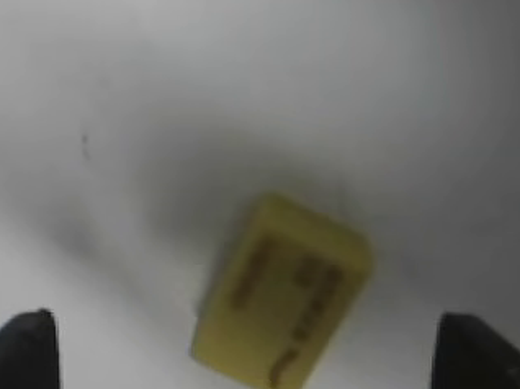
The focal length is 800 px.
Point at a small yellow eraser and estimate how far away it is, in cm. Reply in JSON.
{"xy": [282, 298], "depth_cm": 14.3}
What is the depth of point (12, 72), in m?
0.14
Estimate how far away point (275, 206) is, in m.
0.14
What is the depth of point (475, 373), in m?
0.10
